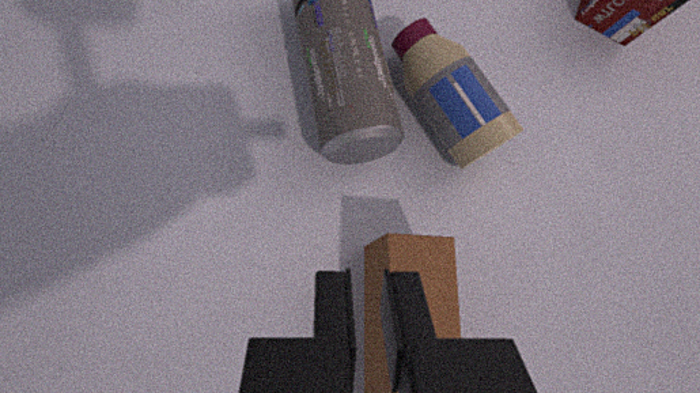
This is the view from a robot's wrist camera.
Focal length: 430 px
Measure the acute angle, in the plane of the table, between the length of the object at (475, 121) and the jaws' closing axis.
approximately 58 deg
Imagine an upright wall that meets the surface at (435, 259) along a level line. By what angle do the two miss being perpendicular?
approximately 0 deg
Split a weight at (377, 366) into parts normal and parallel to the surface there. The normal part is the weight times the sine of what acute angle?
approximately 0 deg
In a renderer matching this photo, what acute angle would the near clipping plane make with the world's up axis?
approximately 69 deg
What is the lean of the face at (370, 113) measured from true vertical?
approximately 89 deg
